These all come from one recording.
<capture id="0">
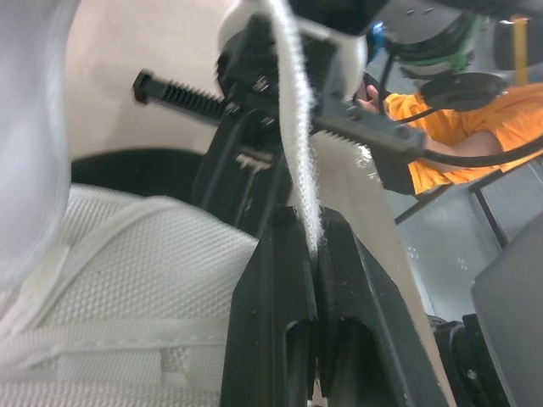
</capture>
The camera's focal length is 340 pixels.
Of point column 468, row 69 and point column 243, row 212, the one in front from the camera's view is point column 243, row 212.
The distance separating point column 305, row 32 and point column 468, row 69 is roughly 6.9 in.
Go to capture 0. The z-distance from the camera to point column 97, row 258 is 3.2 in.
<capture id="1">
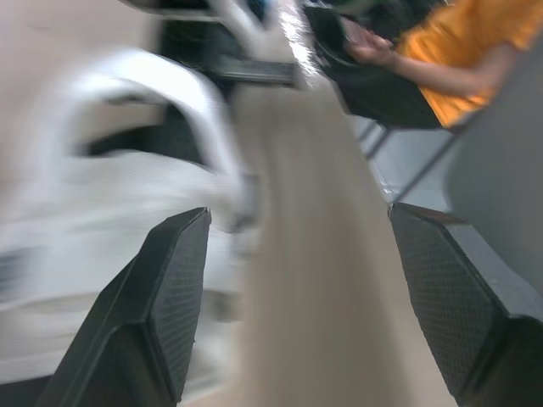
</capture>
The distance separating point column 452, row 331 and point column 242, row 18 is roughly 6.9 in.
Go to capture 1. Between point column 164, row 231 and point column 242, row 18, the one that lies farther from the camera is point column 242, row 18.
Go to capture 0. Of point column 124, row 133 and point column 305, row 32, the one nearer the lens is point column 305, row 32.
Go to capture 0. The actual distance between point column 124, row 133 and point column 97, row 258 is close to 5.7 in.
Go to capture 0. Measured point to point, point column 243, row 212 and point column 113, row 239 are 1.6 in apart.
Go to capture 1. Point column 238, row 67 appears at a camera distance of 7.3 in.
